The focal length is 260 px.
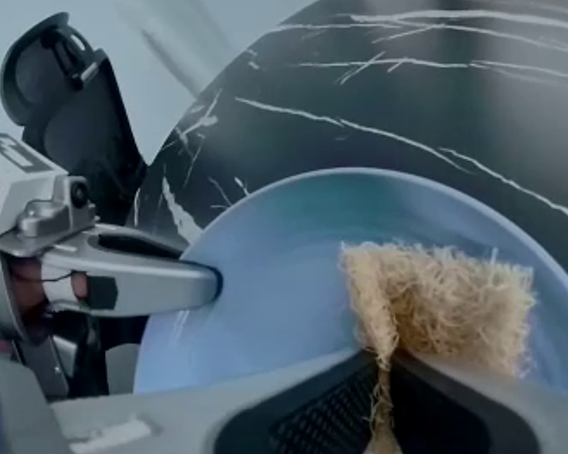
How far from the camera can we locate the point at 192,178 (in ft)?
0.995

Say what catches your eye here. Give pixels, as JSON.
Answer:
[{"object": "sponge", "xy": [442, 302]}]

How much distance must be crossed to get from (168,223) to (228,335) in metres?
0.169

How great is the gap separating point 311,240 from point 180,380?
0.430ft

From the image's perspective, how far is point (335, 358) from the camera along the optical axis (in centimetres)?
9.8

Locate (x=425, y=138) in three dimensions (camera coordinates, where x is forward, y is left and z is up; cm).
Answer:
(14.0, -8.5, 5.7)

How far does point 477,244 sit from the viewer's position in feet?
0.288

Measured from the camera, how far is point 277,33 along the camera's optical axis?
0.391 m

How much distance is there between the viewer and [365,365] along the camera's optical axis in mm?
91

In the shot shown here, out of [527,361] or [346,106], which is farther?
[346,106]

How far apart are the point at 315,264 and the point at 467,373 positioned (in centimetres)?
9.3

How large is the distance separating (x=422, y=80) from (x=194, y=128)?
31.3 centimetres

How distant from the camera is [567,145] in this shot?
0.080 metres

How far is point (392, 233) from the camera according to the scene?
0.117 m

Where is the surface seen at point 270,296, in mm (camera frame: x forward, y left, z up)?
(159, 9, -40)

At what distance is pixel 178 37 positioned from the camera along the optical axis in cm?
77.9

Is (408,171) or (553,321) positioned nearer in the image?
(553,321)

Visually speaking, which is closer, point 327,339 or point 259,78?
point 327,339
